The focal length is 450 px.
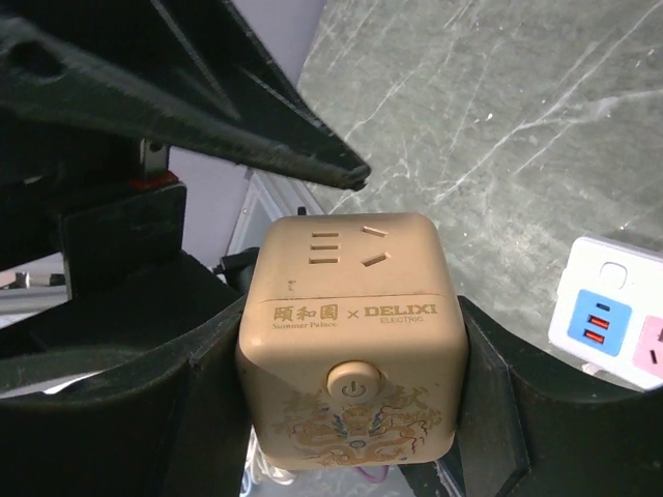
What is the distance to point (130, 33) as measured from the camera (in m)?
0.129

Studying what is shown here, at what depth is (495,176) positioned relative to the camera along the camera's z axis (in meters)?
0.364

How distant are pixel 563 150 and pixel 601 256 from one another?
0.092 m

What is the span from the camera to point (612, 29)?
0.284 metres

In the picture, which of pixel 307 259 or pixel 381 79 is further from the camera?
pixel 381 79

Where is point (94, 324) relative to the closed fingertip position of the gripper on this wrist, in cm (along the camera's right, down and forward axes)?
(-9.9, 1.1, 2.9)

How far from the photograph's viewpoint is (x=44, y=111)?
107 millimetres

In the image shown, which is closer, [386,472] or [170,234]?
[170,234]

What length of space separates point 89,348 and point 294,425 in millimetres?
93

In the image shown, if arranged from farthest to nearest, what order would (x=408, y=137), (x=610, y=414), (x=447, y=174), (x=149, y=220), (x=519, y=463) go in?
(x=408, y=137)
(x=447, y=174)
(x=149, y=220)
(x=519, y=463)
(x=610, y=414)

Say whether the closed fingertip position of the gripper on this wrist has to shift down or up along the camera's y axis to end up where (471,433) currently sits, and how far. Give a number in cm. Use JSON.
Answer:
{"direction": "down", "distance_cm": 3.0}

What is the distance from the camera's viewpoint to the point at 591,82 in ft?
0.974

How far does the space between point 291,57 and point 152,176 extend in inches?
19.01

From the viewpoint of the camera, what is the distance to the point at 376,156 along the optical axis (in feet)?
1.603

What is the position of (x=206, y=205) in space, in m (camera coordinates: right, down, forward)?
(-0.196, -0.068, 0.737)

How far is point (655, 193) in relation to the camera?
0.869 ft

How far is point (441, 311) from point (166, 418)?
63 millimetres

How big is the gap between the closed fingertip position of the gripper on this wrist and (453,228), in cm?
27.6

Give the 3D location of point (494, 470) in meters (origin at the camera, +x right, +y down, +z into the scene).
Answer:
(0.034, 0.047, 0.091)

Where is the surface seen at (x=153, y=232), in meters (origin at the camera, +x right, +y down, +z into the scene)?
(-0.074, -0.007, 0.196)

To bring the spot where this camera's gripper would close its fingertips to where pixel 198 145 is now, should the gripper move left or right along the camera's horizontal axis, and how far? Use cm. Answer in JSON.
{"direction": "left", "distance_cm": 4.3}

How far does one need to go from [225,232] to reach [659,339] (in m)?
0.666

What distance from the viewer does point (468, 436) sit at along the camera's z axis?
0.385ft

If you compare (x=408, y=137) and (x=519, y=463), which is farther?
(x=408, y=137)

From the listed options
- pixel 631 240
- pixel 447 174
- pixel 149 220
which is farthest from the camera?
pixel 447 174

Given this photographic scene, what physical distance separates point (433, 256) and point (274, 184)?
0.570 metres

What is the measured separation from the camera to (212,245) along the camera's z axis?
79.3 cm
